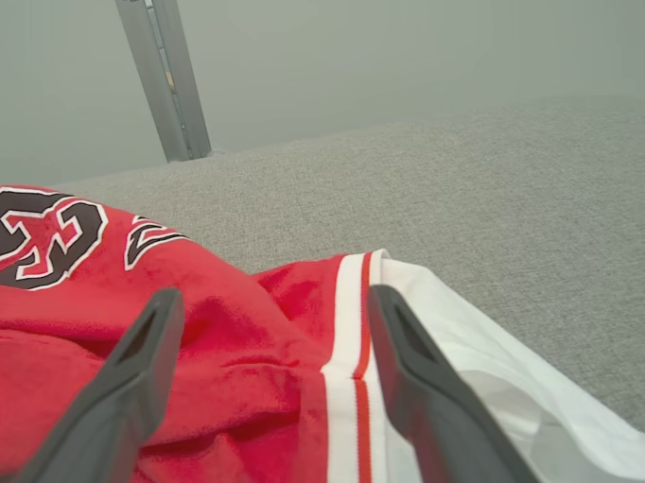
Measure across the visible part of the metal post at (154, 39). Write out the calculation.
Real size ≈ 7.8 cm
Edge pixels: (128, 46), (184, 33)
Size in pixels = √((184 − 128)² + (46 − 33)²) = 57 px
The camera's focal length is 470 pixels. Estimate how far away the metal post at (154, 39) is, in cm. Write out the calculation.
Distance from the camera = focal length × real size ÷ size in pixels = 470 × 7.8 ÷ 57 = 64.3 cm
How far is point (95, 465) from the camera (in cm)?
6.6
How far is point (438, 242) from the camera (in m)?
0.255
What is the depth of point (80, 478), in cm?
6.3
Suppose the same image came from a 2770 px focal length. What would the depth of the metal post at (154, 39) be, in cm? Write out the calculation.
Distance from the camera = focal length × real size ÷ size in pixels = 2770 × 7.8 ÷ 57 = 379.1 cm
